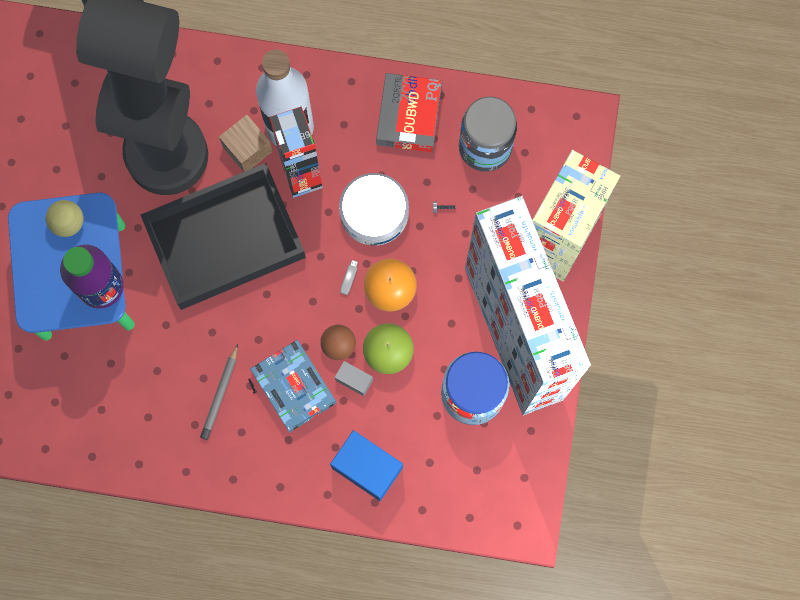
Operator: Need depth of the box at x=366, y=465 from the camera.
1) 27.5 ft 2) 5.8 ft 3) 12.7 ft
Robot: 2)
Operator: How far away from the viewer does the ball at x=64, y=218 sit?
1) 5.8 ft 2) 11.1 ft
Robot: 1)
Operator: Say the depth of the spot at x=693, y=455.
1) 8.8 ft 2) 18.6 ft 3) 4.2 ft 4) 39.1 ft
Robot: 1)
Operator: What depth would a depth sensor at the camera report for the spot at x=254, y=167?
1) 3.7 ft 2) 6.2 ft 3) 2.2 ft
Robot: 2)
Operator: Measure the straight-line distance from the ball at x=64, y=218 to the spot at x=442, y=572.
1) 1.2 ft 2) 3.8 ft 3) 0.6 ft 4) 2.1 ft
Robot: 2)
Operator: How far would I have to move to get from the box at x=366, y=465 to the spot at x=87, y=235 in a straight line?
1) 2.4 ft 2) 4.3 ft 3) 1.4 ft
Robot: 3)
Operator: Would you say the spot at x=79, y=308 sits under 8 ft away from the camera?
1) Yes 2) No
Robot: 1)
